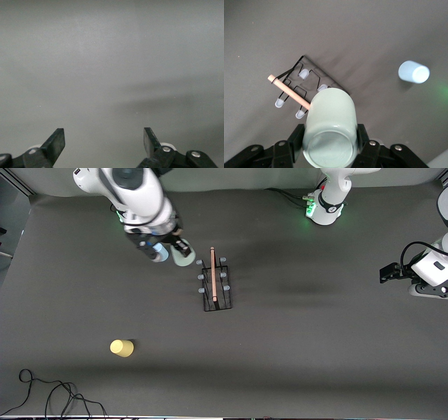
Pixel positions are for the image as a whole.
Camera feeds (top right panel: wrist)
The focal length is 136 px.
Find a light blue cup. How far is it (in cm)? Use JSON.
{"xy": [413, 72], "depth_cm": 43.1}
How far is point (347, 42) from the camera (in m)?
0.474
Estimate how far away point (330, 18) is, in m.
0.450
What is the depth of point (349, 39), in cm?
47.1
